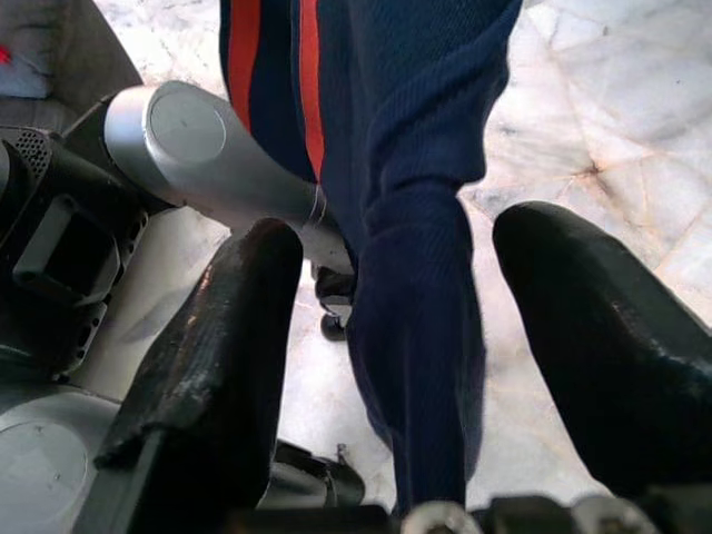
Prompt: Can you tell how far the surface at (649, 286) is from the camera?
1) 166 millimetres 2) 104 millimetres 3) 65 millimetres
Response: 3

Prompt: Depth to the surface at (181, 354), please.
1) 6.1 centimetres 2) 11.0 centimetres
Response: 1

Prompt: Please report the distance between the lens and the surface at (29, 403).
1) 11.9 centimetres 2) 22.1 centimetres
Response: 2

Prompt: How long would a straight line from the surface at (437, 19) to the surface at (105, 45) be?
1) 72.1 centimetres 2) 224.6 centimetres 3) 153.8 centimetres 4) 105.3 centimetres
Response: 4

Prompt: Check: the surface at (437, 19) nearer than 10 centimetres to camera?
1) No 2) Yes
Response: 2

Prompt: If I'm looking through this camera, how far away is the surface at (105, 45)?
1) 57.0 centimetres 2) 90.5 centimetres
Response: 2

